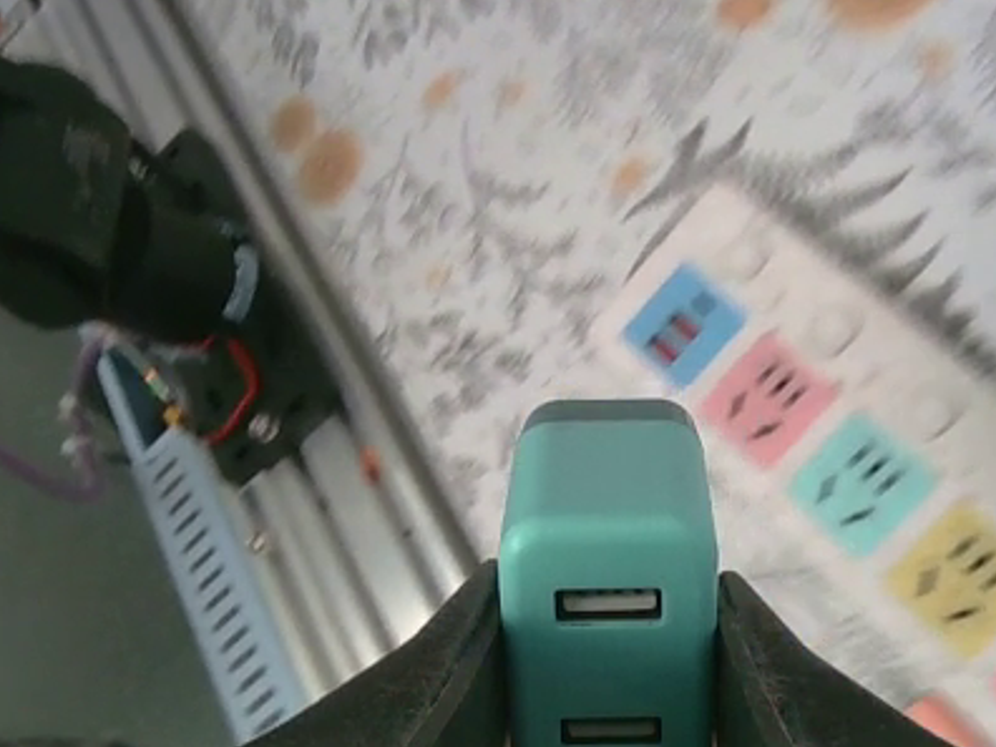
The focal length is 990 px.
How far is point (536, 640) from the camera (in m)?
0.11
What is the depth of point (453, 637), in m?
0.11
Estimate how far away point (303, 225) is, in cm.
47.6
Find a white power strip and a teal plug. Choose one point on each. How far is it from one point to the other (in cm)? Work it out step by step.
White power strip: at (924, 529), depth ≈ 29.3 cm
Teal plug: at (604, 602), depth ≈ 11.8 cm
Offset in the image plane ≈ 9.1 cm
Depth offset = 29.3 − 11.8 = 17.5 cm
Straight-line distance = √(offset in the image plane² + depth offset²) = √(9.1² + 17.5²) = 19.7 cm
